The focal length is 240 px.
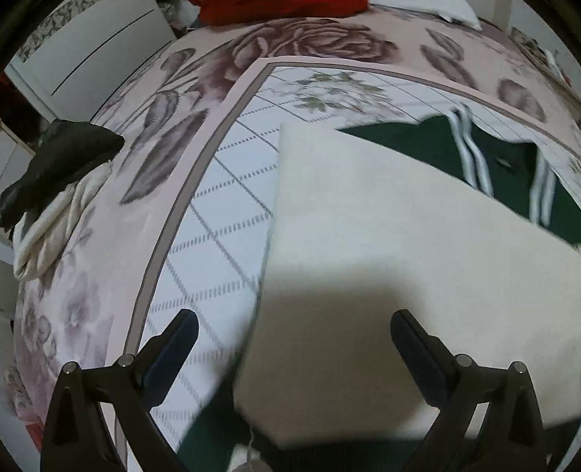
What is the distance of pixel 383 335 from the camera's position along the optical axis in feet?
0.513

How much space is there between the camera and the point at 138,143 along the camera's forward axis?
32.2 cm

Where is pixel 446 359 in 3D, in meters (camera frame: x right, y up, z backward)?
(0.055, -0.043, -0.060)

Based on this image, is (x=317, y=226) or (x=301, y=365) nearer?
(x=301, y=365)

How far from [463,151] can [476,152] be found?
23 millimetres

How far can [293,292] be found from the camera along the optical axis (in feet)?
0.597

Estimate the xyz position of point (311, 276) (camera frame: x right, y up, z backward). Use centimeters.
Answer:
(1.7, -3.2, -18.5)

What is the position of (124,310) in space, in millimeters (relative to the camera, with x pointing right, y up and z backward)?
(-185, -81, -203)

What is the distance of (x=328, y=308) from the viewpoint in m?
0.172

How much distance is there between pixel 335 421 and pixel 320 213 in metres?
0.176

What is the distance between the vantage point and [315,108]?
0.867 ft

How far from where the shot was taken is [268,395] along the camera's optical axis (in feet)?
0.493

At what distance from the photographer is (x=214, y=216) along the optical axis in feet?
0.736

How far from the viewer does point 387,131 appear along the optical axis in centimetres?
22.9

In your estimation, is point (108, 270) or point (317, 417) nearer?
point (317, 417)

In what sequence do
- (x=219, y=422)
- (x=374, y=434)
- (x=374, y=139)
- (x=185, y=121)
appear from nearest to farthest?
(x=374, y=434), (x=219, y=422), (x=374, y=139), (x=185, y=121)

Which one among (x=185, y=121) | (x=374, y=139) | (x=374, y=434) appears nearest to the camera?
(x=374, y=434)

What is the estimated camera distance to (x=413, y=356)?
0.255ft

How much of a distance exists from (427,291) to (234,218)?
18.5 cm

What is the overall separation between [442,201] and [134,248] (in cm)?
33.8

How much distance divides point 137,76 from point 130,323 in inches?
29.81

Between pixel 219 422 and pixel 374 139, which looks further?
pixel 374 139

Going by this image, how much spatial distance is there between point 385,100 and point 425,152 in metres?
0.105
